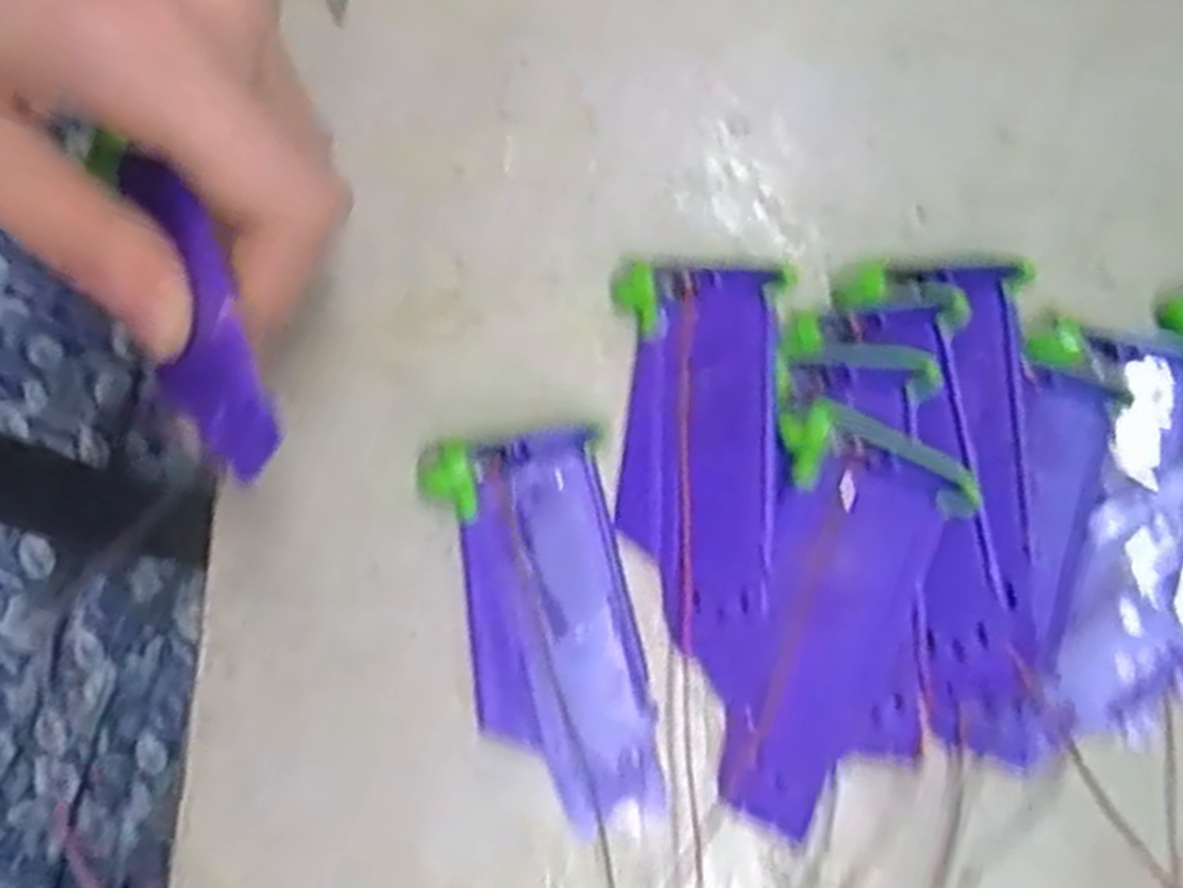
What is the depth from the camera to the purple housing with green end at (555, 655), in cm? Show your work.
Edges: (503, 437), (588, 834)
Actual size parallel to the image plane ~ 9.1 cm
Size in the image = sqrt((588 - 503)**2 + (834 - 437)**2) = 406 px
Focal length ~ 1160 px
Distance = focal length * actual size / size in the image = 1160 * 9.1 / 406 = 26.0 cm
